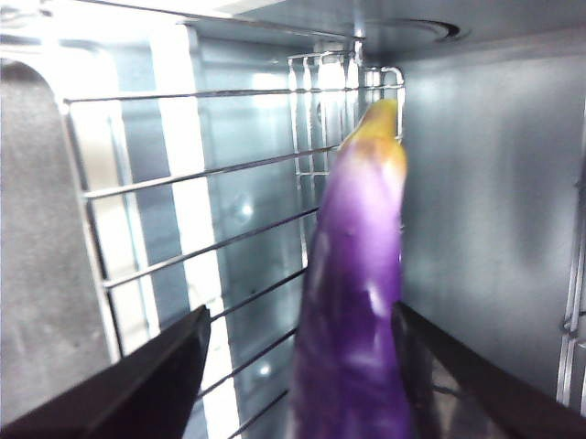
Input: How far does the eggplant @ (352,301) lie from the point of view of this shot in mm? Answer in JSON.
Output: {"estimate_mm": 127}
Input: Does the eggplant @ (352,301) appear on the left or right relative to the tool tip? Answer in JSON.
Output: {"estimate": "right"}
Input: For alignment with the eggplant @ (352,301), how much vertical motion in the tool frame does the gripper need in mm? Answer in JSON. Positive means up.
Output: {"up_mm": 2}
